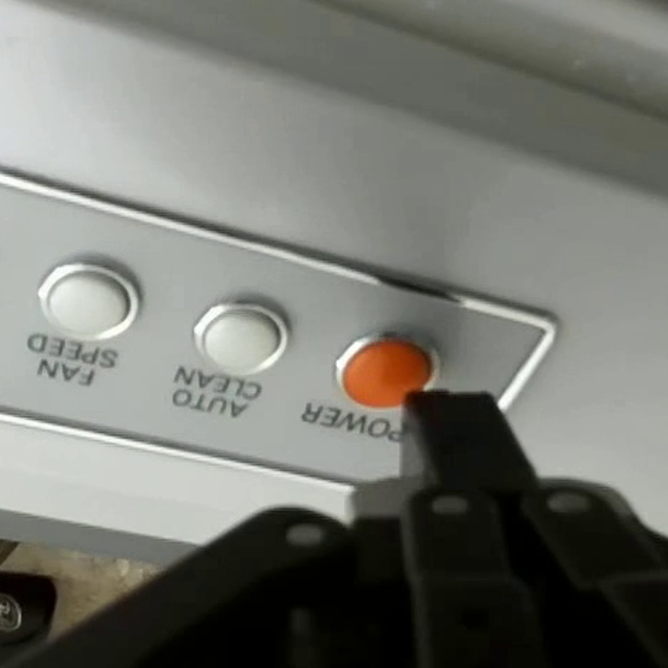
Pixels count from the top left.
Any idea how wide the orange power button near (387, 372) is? 1.7 cm.
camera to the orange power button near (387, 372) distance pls 17.6 cm.
